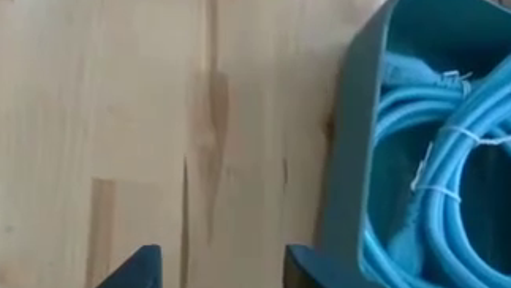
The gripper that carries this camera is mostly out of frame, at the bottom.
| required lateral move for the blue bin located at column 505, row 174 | Right. |
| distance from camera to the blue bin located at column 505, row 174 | 11 in. |
